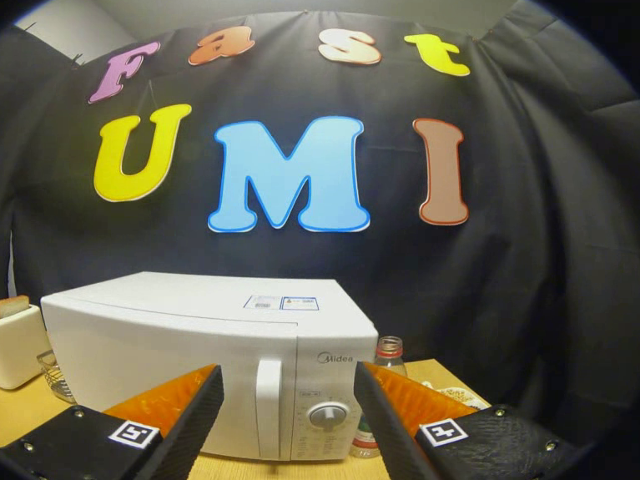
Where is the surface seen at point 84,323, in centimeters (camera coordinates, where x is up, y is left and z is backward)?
(-9.6, 24.6, -19.5)

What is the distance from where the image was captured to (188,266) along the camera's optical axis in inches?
22.32

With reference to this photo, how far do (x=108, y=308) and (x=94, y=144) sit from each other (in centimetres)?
70.7

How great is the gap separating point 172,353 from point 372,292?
445 millimetres

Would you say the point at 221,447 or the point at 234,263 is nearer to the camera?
the point at 221,447

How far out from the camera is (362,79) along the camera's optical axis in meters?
0.593

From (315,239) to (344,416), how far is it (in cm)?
41.1

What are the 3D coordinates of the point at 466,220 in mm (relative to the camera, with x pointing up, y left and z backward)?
(58, -348, -580)

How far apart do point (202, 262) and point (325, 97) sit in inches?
21.28

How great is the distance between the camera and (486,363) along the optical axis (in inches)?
22.31

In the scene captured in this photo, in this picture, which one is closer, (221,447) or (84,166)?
(221,447)

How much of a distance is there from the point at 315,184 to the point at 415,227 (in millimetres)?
241

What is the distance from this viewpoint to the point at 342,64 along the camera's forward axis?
1.963 ft

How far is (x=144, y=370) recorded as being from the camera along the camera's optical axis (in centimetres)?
19.9

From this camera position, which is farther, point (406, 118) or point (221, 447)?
point (406, 118)

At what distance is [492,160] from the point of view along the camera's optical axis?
1.904 ft

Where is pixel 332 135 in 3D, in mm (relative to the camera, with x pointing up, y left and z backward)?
(270, -33, -578)

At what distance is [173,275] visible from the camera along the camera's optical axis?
0.445m

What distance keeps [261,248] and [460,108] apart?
0.671 m

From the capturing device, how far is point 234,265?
570mm

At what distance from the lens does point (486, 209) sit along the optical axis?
578 millimetres
